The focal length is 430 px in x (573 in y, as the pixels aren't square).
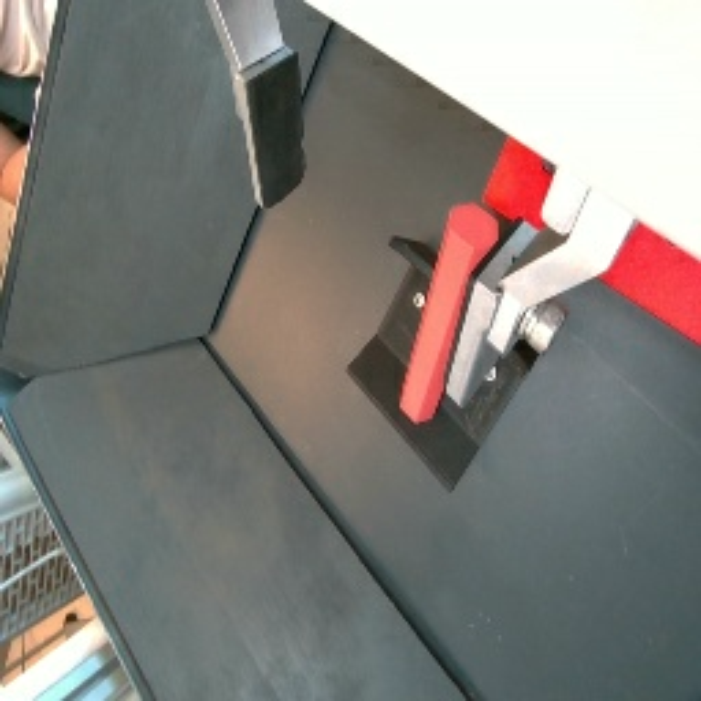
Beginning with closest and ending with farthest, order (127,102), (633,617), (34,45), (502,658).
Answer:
1. (633,617)
2. (502,658)
3. (127,102)
4. (34,45)

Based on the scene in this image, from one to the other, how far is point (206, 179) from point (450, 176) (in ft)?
0.80

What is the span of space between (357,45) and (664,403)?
13.19 inches

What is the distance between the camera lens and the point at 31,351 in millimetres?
485

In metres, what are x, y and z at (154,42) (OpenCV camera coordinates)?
(-0.170, -0.210, 0.383)

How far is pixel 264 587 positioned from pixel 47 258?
1.121 ft

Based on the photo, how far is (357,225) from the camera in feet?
1.34

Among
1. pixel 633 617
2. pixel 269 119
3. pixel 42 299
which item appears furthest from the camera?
pixel 42 299

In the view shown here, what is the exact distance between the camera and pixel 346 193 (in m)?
0.41

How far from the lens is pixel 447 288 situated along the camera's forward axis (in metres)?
0.27

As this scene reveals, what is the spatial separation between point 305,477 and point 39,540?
852 mm

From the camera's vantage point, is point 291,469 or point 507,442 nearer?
point 507,442

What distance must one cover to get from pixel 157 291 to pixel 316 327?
0.19 m

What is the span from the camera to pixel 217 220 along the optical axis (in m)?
0.45

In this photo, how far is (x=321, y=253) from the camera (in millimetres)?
429

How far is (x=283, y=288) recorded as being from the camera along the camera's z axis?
45.5 centimetres

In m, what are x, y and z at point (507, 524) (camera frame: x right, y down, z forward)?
(0.141, 0.111, 0.363)

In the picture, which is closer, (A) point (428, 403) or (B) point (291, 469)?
(A) point (428, 403)

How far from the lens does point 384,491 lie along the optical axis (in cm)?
41.8

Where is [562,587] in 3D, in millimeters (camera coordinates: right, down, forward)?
(180, 145, 346)

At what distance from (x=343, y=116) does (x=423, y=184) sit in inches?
3.77

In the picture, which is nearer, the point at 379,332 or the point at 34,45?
the point at 379,332

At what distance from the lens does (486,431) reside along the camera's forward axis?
14.15 inches
